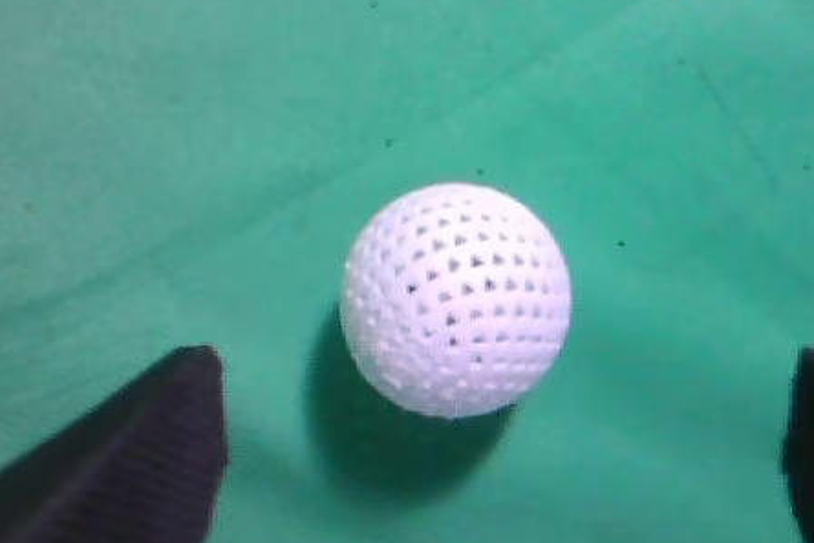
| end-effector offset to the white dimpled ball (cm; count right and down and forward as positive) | -1, -1, 2 |
